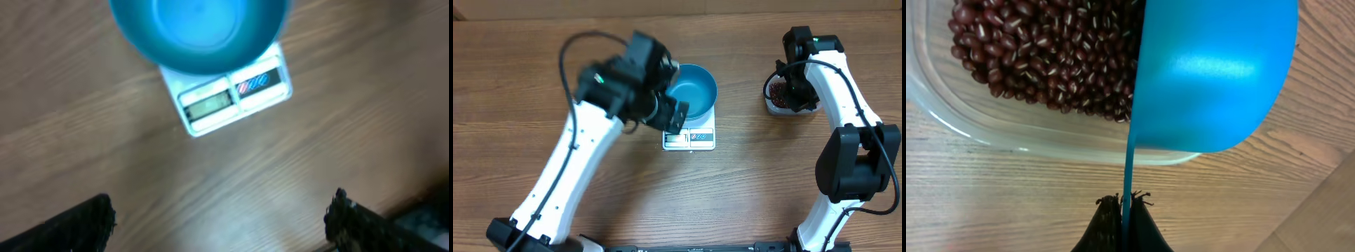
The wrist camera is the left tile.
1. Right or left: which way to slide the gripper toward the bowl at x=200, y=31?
Should be left.
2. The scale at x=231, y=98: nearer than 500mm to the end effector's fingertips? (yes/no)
Yes.
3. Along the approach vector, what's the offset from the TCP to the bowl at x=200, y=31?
Approximately 22.5cm.
